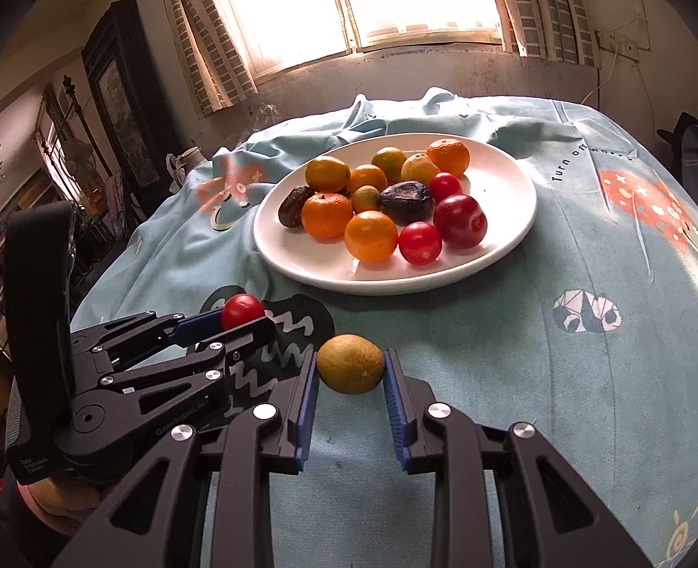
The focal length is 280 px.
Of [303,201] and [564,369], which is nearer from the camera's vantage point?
[564,369]

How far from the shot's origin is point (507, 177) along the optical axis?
224mm

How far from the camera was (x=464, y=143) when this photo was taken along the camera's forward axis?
27.3cm

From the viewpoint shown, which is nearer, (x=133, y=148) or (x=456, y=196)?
(x=456, y=196)

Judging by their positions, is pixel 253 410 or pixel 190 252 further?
pixel 190 252

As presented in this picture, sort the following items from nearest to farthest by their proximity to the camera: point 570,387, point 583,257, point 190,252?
point 570,387 < point 583,257 < point 190,252

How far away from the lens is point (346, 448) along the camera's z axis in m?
0.13

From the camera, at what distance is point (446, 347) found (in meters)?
0.15

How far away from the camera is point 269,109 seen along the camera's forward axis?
3.222 feet

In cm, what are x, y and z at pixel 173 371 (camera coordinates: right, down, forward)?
(-7.9, 3.9, 10.5)

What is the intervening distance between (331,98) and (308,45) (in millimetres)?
255

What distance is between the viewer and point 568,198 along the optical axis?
7.75 inches

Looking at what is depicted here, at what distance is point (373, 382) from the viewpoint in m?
0.11

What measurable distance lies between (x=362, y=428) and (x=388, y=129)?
36.0cm

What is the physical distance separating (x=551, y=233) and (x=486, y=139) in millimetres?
165

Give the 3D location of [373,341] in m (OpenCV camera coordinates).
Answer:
(0.014, 0.033, 0.164)

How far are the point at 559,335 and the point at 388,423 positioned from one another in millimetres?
112

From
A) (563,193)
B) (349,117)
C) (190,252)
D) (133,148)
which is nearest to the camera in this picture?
(563,193)

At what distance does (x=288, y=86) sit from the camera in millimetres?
971

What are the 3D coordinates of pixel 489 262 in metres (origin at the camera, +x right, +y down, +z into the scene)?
(0.081, -0.012, 0.150)

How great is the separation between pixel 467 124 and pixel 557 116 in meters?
0.23

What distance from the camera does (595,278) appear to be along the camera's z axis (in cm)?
14.0

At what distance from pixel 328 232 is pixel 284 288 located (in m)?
0.06
